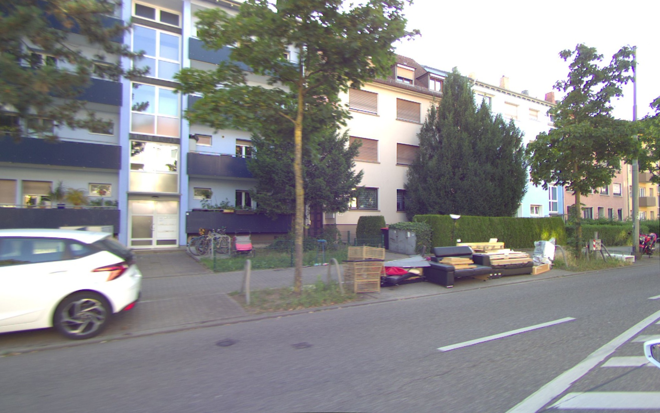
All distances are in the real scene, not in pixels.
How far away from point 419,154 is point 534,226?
7.68 metres

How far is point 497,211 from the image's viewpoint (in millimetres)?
19572

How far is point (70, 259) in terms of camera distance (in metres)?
4.77

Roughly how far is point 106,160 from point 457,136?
1787 cm

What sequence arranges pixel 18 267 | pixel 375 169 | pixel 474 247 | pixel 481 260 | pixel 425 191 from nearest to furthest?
pixel 18 267, pixel 481 260, pixel 474 247, pixel 425 191, pixel 375 169

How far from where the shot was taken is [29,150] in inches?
535

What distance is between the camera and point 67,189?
15051 millimetres

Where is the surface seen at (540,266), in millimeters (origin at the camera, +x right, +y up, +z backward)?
(6789, -1806, -11038)

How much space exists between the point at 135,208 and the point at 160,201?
1.13 m

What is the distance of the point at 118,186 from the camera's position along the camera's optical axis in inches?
595

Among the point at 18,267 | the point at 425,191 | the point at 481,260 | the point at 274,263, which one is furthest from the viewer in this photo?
the point at 425,191

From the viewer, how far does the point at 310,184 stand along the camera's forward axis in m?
13.5

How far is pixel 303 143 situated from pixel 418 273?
4450 millimetres

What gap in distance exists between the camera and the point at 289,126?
8188 mm

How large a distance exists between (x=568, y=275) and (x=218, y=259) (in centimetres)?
1110

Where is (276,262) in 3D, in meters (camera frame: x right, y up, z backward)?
(-1.89, -1.73, -11.50)

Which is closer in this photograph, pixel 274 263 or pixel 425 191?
pixel 274 263

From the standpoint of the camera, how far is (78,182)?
15282mm

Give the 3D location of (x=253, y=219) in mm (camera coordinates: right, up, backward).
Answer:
(-4190, -542, -17946)

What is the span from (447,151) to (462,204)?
9.97 feet

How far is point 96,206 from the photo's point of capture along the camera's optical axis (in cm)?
1552

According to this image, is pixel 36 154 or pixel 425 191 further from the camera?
pixel 425 191

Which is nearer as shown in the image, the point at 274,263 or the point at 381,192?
the point at 274,263
